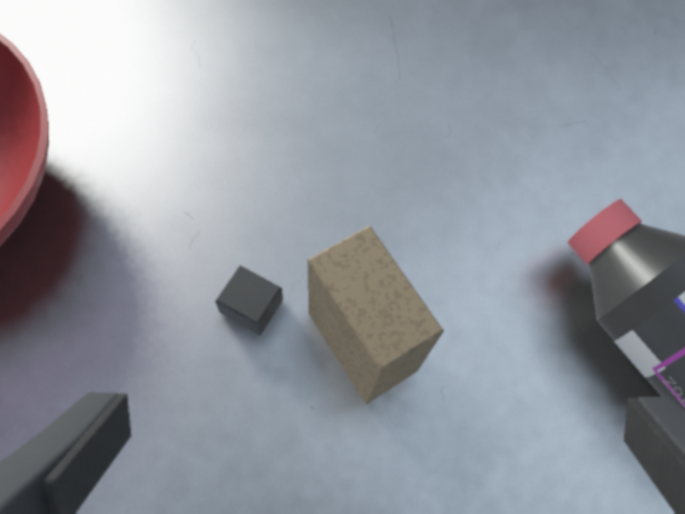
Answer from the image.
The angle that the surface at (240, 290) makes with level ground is 0 degrees.
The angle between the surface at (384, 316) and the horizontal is 0 degrees.
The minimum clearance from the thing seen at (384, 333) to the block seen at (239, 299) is 1.3 centimeters.
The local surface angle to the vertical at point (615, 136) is 90 degrees.
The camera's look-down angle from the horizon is 67 degrees.
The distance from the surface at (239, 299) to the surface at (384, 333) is 7.7 centimeters.
